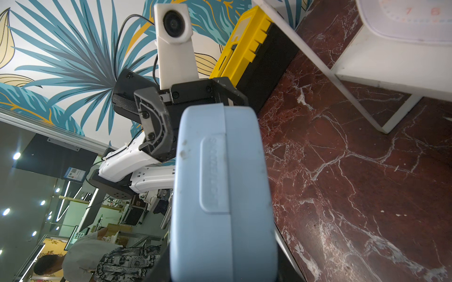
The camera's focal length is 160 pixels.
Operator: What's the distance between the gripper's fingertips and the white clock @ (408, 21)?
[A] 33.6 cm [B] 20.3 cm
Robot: [B]
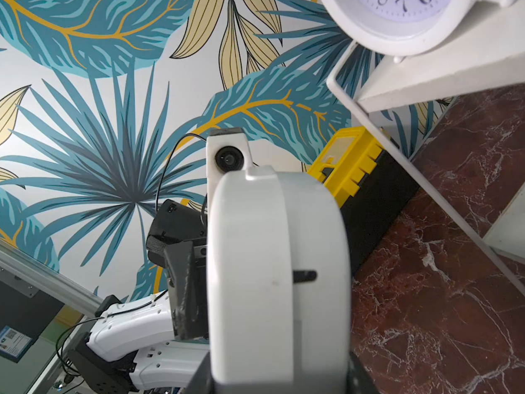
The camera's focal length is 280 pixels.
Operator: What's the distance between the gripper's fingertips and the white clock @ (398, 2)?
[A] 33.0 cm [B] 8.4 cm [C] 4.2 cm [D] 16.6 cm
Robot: [D]
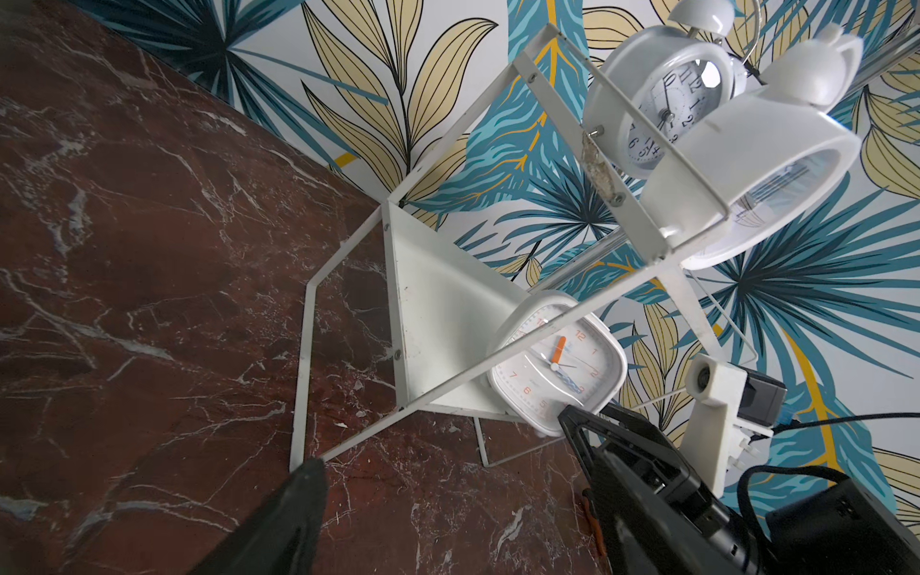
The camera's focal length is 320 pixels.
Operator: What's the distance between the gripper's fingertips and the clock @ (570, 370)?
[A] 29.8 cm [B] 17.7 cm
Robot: [B]
